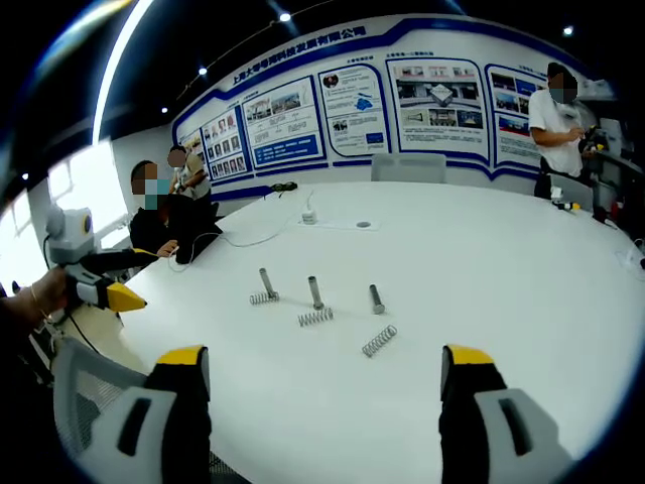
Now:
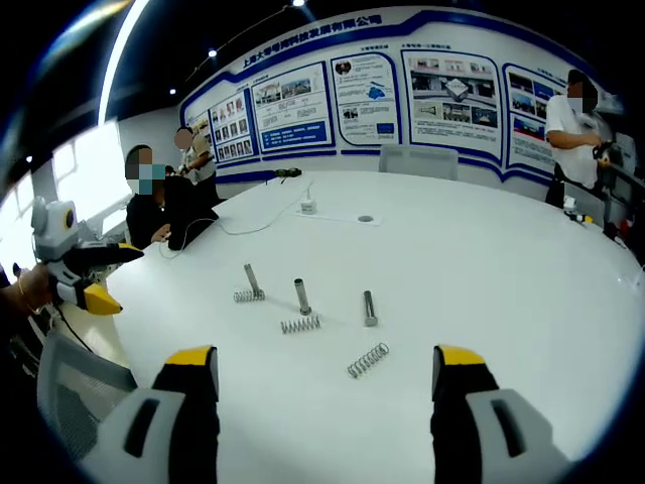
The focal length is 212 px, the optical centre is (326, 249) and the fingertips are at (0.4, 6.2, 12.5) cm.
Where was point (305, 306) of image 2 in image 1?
[318, 301]
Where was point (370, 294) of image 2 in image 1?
[375, 288]
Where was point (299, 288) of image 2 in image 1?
[313, 285]
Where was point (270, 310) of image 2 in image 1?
[285, 308]
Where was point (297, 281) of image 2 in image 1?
[311, 278]
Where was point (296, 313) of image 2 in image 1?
[310, 308]
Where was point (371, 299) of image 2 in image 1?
[377, 292]
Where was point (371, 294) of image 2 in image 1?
[376, 287]
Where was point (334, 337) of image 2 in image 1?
[345, 326]
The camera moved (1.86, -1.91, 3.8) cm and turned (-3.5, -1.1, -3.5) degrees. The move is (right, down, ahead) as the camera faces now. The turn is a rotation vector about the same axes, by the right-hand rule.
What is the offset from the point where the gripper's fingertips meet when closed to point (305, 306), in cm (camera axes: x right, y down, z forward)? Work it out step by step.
Same point in image 1: (318, 301)
Lens distortion: small
Corrected for the turn = (318, 301) rotated by (3.5, 1.1, 3.5) degrees = (319, 287)
Parallax in y = 287 − 306 = -19 px
Pixels from centre = 287 − 249 = 38 px
Depth = (focal length × move down − pixels from centre × move ahead) ÷ parallax = (212 × (-1.91) − 38 × 3.8) ÷ (-19) = (-404.92 − 144.4) ÷ (-19) = -549.32 ÷ (-19) = 28.9 cm
Right of the camera = (x − centre x) × depth ÷ focal length = (305 − 326) × 28.9 ÷ 212 = -2.9 cm
Down from the camera = (y − centre y) × depth ÷ focal length = (306 − 249) × 28.9 ÷ 212 = 7.8 cm
From the fingertips = (right, down, depth) − fingertips = (-2.9, 7.8, 28.9) − (0.4, 6.2, 12.5) = (-3.3, 1.6, 16.4) cm
Is that point where the fingertips would close? no
